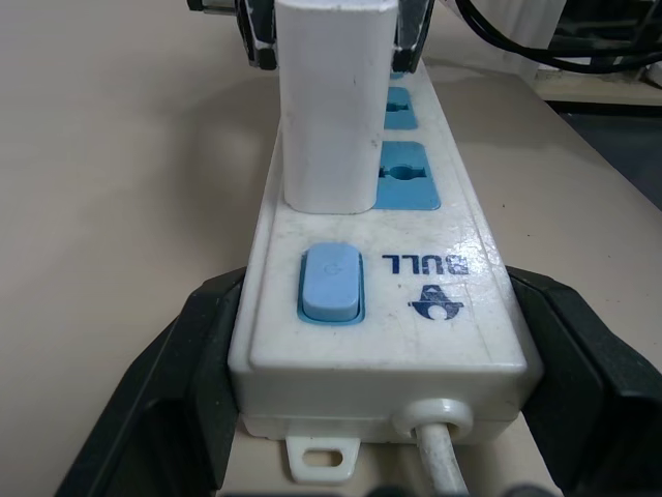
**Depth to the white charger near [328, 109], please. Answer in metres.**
0.080 metres.

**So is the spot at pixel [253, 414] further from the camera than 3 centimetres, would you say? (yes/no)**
Yes.

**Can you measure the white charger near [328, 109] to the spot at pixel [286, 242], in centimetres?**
3.0 centimetres.

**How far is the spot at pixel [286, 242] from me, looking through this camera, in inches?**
3.6 inches.

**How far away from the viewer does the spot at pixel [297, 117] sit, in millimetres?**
82 millimetres.

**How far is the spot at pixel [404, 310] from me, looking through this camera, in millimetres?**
80 millimetres.

